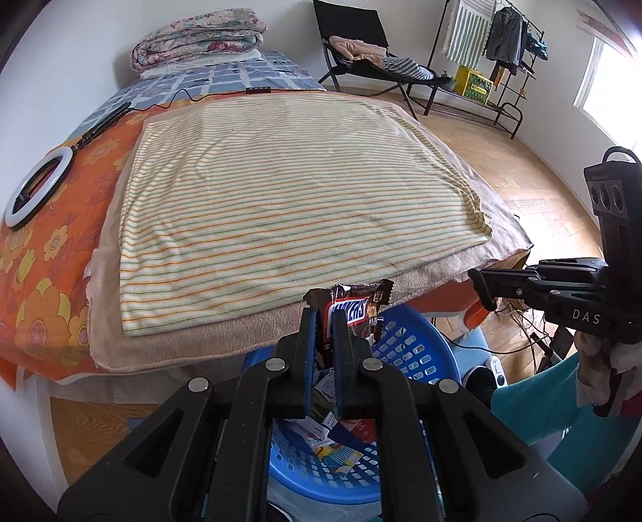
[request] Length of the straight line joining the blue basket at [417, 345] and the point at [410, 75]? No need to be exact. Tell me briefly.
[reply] 1228 mm or so.
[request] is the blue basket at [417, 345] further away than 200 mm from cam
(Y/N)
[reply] Y
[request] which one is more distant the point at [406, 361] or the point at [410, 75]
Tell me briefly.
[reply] The point at [410, 75].
